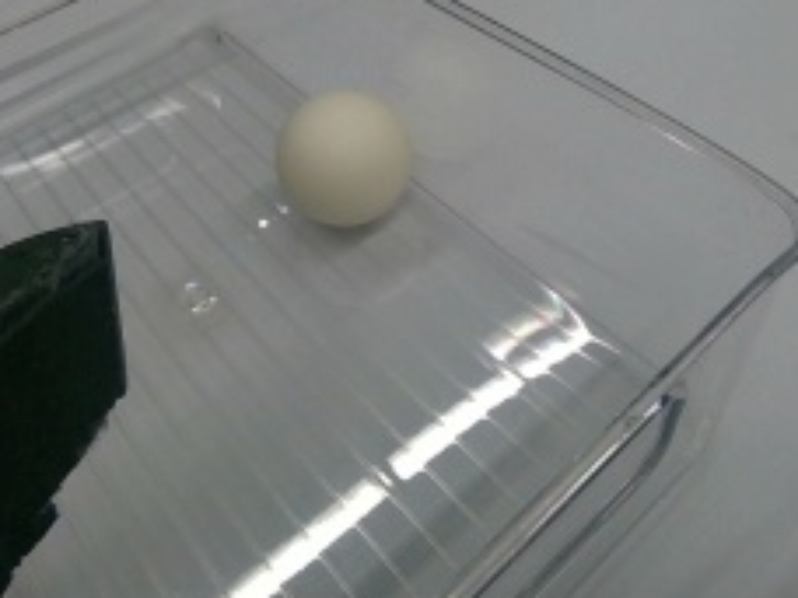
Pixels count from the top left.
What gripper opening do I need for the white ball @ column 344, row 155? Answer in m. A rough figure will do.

0.04

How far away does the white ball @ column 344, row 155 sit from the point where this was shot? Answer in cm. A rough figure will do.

22

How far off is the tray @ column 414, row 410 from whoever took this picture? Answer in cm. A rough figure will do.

20

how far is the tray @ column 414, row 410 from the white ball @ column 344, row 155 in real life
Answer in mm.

74

